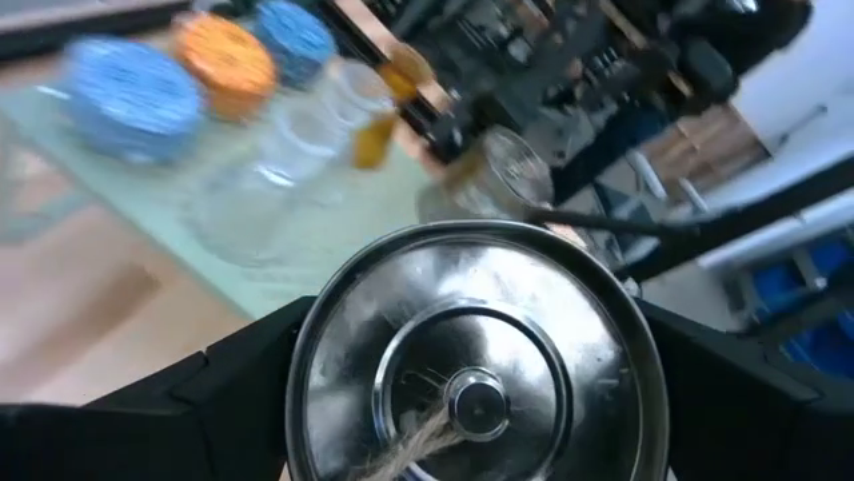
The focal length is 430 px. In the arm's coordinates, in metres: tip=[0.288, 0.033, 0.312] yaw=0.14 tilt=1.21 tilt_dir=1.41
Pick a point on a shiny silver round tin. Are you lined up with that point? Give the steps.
Shiny silver round tin: at (470, 364)
Going straight down, the gripper lands at: (470, 320)
Offset right in the image ≈ -0.011 m
Offset up in the image ≈ -0.020 m
Image right, in the arm's axes = (cos(yaw), sin(yaw)) = (cos(0.14), sin(0.14)) = (0.990, 0.140)
Image up, in the arm's axes = (-sin(yaw), cos(yaw)) = (-0.140, 0.990)
Move = offset right · image right + offset up · image up = -0.011 · (0.990, 0.140) + (-0.020) · (-0.140, 0.990) = (-0.008, -0.021) m
New position = tip + move = (0.288, 0.033) + (-0.008, -0.021) = (0.280, 0.012) m
Distance to move = √((-0.008)² + (-0.021)²) = 0.022 m
Lined up (within 0.02 m)? 0.022 ≥ 0.02, so no
